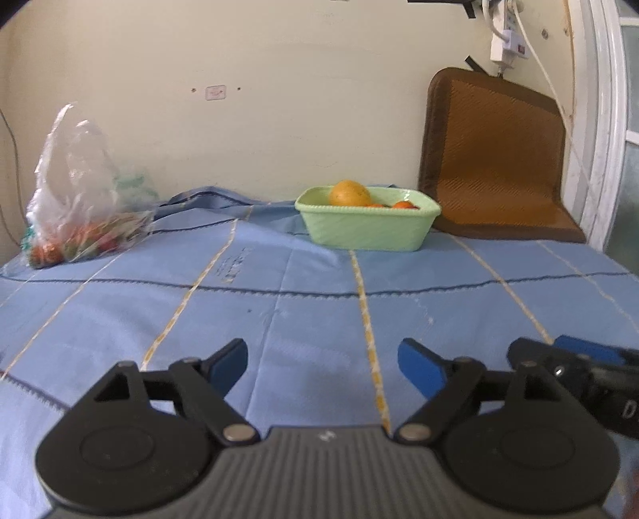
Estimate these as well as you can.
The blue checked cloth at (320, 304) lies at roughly 25.2 centimetres from the camera.
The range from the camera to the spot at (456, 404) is 6.9 centimetres.
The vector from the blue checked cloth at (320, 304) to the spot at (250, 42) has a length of 42.9 centimetres.
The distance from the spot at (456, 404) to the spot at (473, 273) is 26.7 centimetres.
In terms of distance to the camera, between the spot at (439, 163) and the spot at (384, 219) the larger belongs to the spot at (439, 163).
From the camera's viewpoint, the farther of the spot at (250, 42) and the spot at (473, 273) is the spot at (250, 42).
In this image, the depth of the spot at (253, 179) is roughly 48.1 centimetres.
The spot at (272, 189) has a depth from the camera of 49.3 centimetres.
